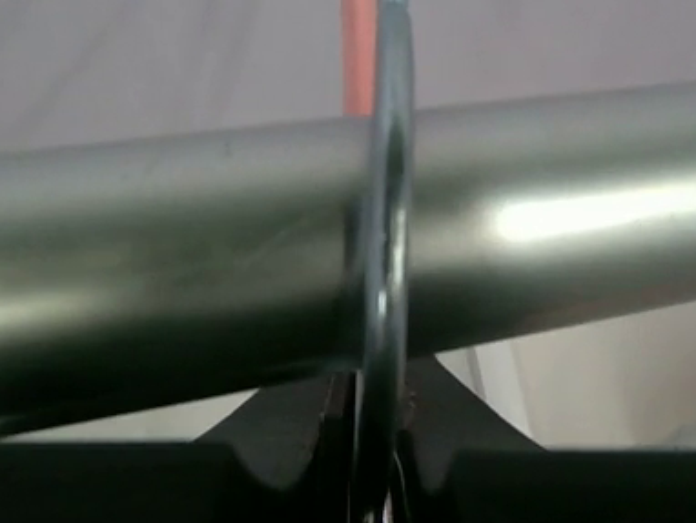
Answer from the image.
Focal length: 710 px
> the depth at the surface at [208, 297] in cm? Format: JSON
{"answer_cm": 8.1}
> At what distance from the camera does the surface at [339, 276] appear in cm? Format: JSON
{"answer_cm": 8.4}
> For this image, determine the depth of the surface at [445, 232]. Use cm. Format: JSON
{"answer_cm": 8.6}
> what depth is the surface at [640, 363] at
Use cm. Format: JSON
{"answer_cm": 59.7}
> From this vantage point, how far off is the surface at [153, 150] in cm? Format: JSON
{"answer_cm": 8.8}
> What's the camera depth reading for the surface at [128, 90] in cm? Format: JSON
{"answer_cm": 42.4}
> how far away is the surface at [268, 0] from the camera in this shot
Use cm. Format: JSON
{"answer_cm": 37.2}
> What distance separates the surface at [128, 90] from the surface at [445, 232] in cm? Format: JSON
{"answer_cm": 38.0}
